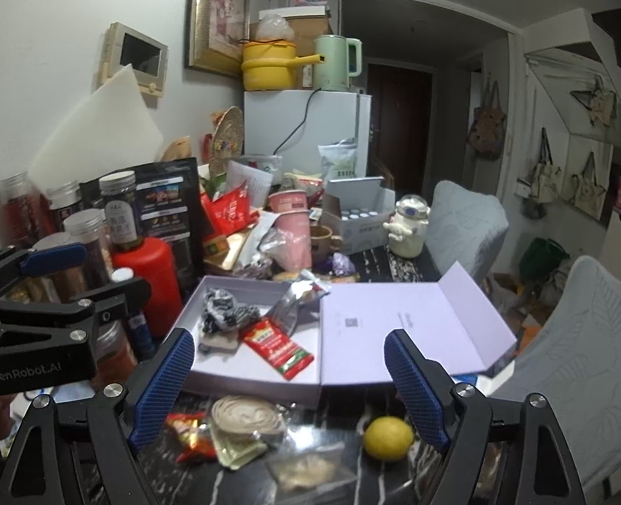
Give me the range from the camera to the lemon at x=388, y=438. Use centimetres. It's 25.0 cm away.
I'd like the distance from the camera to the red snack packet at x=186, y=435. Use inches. Looks like 9.7 in.
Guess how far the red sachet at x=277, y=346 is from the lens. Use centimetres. Roughly 41.8 cm from the viewpoint.
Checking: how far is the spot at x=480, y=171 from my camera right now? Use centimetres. Close to 208.7 cm.
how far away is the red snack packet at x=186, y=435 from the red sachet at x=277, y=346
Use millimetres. About 202 mm, straight-line.
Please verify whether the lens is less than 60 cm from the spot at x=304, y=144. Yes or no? No
